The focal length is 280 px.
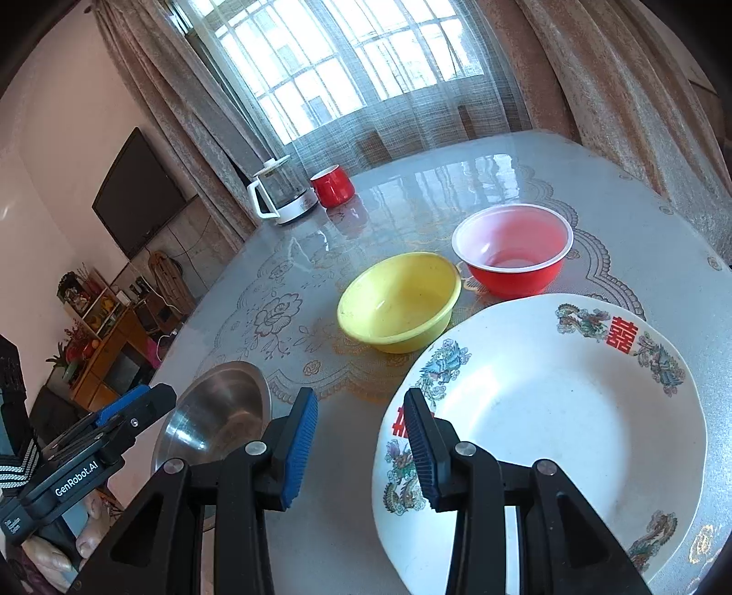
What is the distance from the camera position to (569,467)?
11.0 centimetres

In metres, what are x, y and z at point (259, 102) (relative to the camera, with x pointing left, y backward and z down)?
(0.493, -1.001, -1.058)

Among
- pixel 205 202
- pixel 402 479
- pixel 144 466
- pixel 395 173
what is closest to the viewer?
pixel 402 479

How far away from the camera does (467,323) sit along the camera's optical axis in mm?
170

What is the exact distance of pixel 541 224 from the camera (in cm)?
22.3

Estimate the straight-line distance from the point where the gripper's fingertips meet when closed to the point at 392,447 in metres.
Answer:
0.034

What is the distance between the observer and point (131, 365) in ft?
7.548

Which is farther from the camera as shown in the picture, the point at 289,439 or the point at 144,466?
the point at 144,466

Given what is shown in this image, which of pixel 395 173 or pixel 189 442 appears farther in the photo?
pixel 395 173

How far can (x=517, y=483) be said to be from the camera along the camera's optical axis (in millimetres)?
64

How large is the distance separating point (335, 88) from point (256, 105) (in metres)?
0.345

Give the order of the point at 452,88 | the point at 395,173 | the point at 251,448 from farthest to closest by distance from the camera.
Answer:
the point at 452,88
the point at 395,173
the point at 251,448

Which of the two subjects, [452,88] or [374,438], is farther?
[452,88]

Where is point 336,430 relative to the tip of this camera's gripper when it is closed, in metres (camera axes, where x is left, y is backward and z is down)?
(0.021, -0.093, 0.056)

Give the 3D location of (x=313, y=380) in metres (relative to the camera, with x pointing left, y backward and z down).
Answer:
(0.047, -0.276, 0.061)

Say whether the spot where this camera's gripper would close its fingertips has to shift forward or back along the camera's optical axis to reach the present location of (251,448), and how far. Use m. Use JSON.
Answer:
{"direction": "back", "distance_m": 0.053}

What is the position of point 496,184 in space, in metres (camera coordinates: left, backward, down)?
(-0.235, -0.402, -0.233)

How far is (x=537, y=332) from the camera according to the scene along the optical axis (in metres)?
0.154

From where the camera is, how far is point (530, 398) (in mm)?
146

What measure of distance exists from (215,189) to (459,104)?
3.673 ft

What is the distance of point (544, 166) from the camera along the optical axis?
385 millimetres

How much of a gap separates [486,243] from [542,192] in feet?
0.651

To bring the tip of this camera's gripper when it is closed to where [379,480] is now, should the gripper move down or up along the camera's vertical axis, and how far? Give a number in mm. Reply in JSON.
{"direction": "down", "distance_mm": 43}

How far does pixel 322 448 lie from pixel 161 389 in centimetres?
13.4

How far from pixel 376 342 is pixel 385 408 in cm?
5.4

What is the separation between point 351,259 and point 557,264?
29.7 centimetres

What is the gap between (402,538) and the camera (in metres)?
0.099
